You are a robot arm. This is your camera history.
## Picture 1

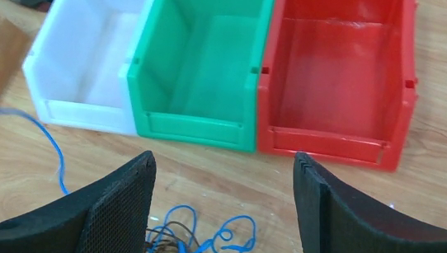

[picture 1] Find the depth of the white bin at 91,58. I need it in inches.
17.3 inches.
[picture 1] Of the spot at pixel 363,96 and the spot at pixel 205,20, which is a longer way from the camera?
The spot at pixel 205,20.
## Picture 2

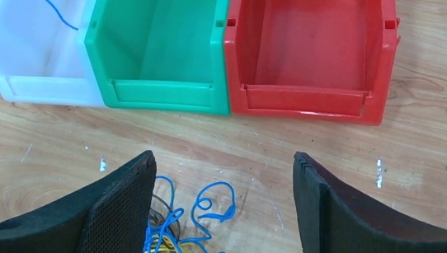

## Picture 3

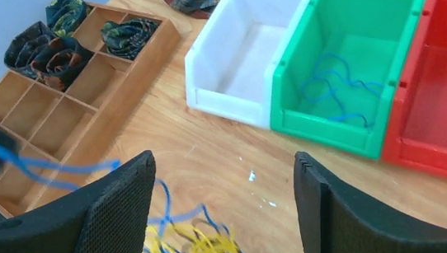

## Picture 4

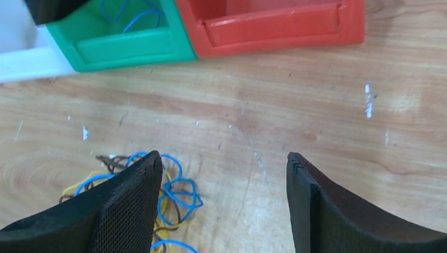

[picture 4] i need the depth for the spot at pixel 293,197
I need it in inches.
5.1 inches.
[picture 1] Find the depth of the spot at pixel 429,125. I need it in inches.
12.7 inches.
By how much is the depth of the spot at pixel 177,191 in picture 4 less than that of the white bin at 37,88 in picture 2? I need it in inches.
2.4 inches.
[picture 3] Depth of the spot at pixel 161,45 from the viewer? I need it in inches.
21.3 inches.
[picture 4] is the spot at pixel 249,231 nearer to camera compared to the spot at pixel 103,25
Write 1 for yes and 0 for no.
1
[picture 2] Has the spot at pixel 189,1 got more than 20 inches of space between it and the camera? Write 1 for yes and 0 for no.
0
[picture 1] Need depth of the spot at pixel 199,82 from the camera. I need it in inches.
15.6 inches.
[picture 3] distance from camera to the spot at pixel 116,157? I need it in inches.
19.9 inches.
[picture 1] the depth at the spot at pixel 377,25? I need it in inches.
14.5 inches.
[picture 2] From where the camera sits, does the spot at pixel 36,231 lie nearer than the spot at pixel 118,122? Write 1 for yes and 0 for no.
1
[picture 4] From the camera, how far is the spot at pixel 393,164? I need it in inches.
8.9 inches.
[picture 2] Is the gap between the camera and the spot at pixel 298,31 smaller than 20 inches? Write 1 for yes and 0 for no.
1
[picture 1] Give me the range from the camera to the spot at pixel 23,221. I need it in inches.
3.1 inches.
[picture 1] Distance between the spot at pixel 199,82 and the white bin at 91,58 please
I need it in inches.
5.7 inches.
